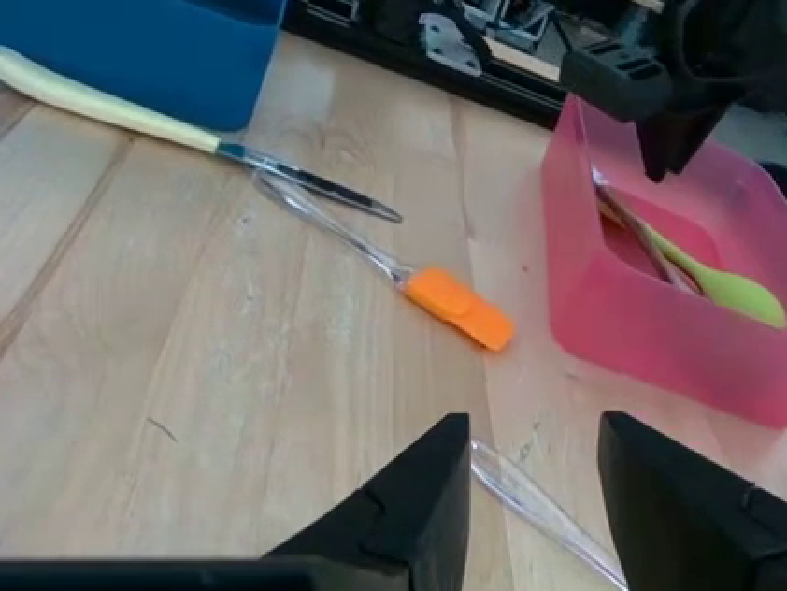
Operator: how far forward must the claw go to be level with the blue tray at 169,49
No need to be exact.
Robot: 0.24 m
Operator: How should I move, left or right, to get my gripper in line with the blue tray at 169,49?
Robot: left
